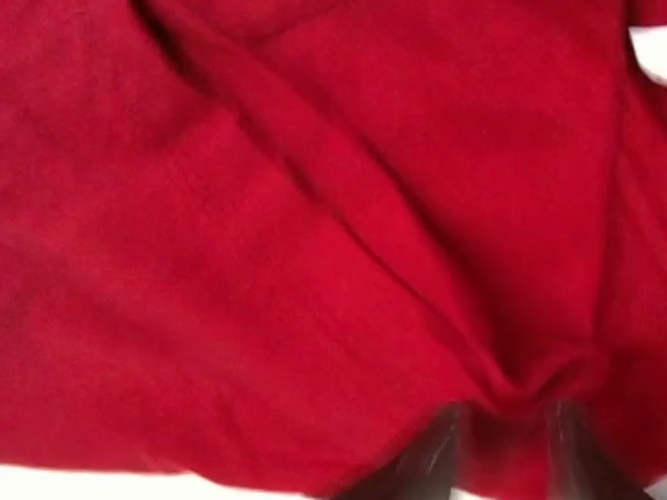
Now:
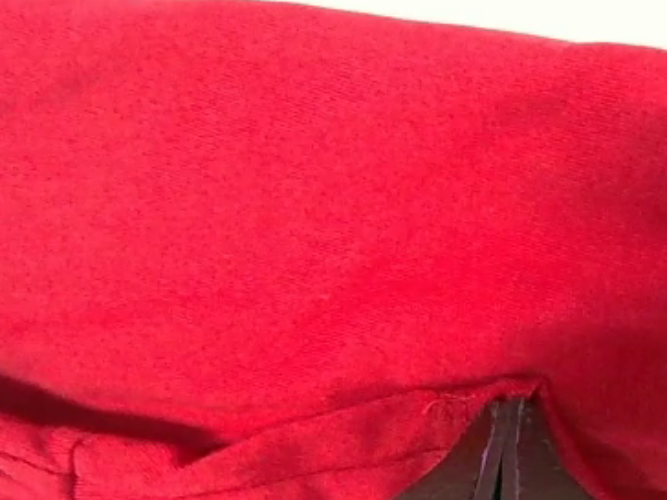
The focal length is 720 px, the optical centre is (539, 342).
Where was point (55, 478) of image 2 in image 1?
out of view
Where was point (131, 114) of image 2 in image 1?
out of view
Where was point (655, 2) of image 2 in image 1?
out of view
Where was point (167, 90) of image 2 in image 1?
out of view
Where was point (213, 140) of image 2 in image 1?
out of view
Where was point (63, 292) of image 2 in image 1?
out of view
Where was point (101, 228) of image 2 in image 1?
out of view
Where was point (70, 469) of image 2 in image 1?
out of view
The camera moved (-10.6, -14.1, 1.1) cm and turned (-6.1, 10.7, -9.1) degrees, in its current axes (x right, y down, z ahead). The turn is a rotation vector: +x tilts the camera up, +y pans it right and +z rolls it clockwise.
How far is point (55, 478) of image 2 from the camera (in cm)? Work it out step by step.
Match in image 1: out of view, so can't triangulate
Depth by eye ≈ 15.7 cm
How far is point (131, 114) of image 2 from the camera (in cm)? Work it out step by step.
Match in image 1: out of view, so can't triangulate
Depth by eye ≈ 14.0 cm
